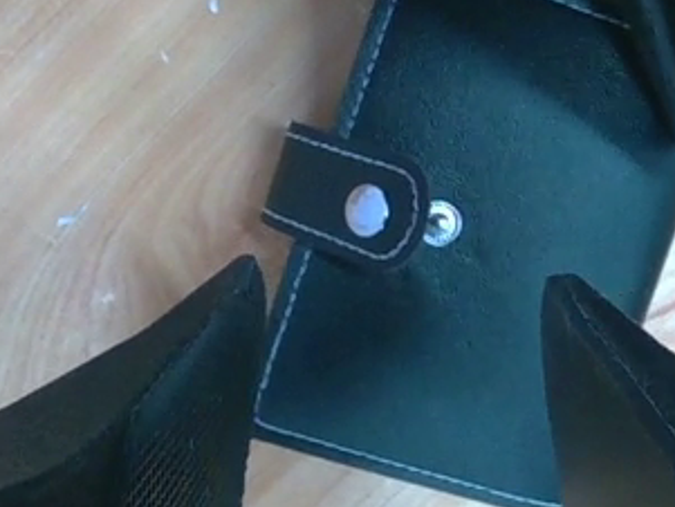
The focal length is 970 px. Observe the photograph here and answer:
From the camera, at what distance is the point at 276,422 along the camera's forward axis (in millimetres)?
196

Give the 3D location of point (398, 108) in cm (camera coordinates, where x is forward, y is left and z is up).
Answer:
(18.8, -1.2, 2.8)

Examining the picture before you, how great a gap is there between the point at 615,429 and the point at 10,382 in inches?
5.79

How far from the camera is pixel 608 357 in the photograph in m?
0.105

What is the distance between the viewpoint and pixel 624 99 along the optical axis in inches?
7.61

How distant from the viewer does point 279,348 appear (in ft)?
0.634

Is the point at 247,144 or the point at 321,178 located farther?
the point at 247,144

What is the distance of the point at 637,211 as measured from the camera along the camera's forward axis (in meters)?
0.199

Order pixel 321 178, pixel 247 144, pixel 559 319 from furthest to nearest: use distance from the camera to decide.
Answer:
1. pixel 247 144
2. pixel 321 178
3. pixel 559 319

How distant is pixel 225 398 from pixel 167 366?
1.9 cm

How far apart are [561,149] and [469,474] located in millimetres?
69

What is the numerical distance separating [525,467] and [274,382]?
2.16 inches

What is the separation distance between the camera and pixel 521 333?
0.198 meters

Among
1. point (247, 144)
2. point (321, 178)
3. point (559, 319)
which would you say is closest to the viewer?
point (559, 319)

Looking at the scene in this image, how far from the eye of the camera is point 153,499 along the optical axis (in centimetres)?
9.1

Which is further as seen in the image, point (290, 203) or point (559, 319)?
point (290, 203)

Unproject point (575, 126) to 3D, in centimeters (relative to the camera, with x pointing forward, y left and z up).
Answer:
(19.4, -4.9, 2.6)

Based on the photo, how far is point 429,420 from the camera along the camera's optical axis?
0.198m

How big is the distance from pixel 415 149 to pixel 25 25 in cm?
8.4

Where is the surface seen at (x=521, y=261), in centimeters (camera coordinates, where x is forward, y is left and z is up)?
(19.7, -3.8, -0.1)

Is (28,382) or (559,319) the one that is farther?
(28,382)

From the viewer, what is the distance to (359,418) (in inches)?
7.74
